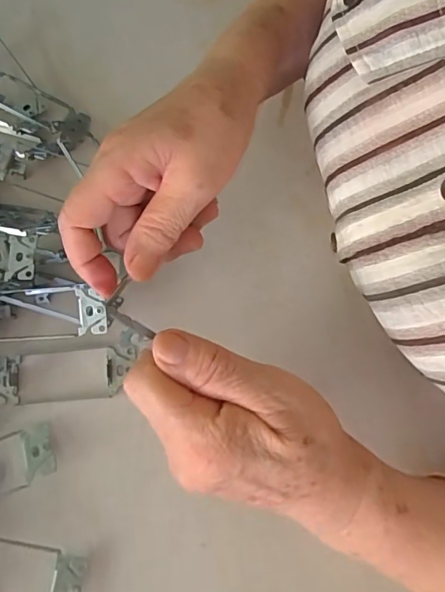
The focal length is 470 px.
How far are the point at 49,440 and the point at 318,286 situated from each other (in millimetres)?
225

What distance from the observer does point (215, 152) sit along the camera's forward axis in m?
0.24

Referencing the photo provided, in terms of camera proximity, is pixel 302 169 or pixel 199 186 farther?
pixel 302 169

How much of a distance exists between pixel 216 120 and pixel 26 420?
9.84 inches

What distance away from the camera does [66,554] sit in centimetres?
33.2

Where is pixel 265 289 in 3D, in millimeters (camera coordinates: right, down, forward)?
(31, -10, 375)

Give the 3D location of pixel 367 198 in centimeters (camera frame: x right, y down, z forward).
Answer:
(7.3, -5.2, 24.4)

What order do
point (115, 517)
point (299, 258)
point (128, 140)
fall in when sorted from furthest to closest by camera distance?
point (299, 258) → point (115, 517) → point (128, 140)

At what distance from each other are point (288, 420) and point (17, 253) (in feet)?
0.72

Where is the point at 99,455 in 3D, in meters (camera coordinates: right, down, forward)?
(-0.088, 0.104, 0.349)

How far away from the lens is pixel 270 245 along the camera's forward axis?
37.8 centimetres

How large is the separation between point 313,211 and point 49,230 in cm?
20.8

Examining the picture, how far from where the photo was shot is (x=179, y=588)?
0.34m

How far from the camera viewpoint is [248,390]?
24.1cm

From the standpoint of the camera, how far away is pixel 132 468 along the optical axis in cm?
35.1

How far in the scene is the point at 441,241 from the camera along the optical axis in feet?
0.72

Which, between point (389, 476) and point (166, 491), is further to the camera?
point (166, 491)

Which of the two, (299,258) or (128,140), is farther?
(299,258)

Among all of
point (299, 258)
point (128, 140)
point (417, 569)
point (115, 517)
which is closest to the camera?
point (128, 140)

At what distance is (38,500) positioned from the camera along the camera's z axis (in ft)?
1.10

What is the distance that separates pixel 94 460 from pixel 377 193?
25.7 cm

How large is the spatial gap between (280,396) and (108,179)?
137 mm

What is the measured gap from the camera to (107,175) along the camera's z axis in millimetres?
234
